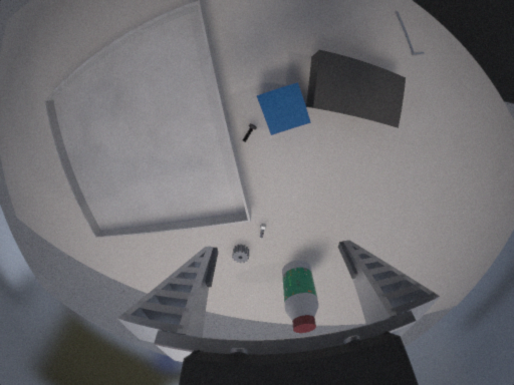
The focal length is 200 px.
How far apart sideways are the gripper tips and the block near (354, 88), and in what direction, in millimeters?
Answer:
right: 81
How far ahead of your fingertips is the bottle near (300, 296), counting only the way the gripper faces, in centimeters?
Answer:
6.7
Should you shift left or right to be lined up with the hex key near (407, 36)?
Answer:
right
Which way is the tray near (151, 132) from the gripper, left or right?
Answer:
left
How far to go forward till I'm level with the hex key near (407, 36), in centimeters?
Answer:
13.6
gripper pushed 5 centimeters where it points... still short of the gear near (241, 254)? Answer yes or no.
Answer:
Yes.
